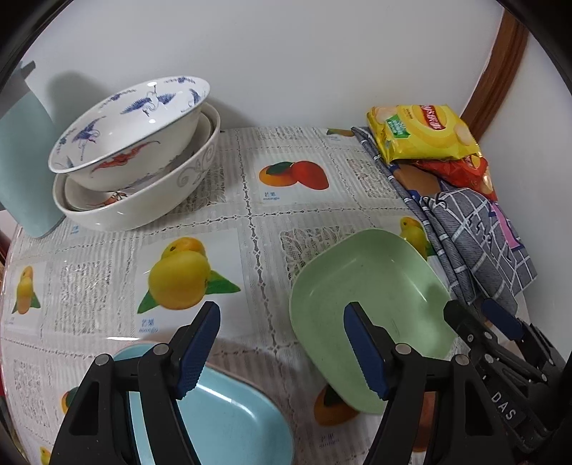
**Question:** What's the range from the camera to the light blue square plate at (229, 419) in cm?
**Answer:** The depth is 11.5 centimetres.

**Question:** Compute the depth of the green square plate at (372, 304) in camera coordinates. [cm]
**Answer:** 18.3 centimetres, roughly.

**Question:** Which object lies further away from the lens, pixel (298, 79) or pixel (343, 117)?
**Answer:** My answer is pixel (343, 117).

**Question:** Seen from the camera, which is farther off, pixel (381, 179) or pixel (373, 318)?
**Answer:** I think pixel (381, 179).

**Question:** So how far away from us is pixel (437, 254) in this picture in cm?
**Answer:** Maybe 22.0 centimetres.

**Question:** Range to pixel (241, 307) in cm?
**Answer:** Estimated at 16.6 centimetres.

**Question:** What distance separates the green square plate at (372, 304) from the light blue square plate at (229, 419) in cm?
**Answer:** It comes to 15.2 centimetres.

